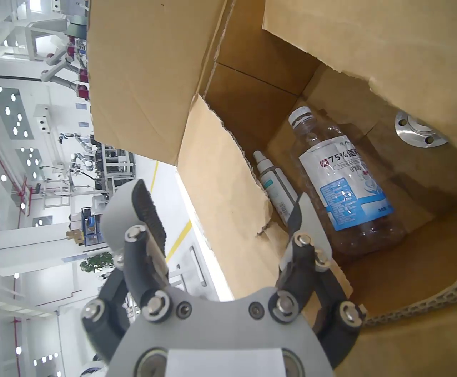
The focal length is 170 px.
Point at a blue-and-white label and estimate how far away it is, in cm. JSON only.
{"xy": [352, 199], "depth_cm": 16.2}
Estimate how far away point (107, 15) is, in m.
0.14
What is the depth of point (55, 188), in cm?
422.4
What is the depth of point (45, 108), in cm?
418.1
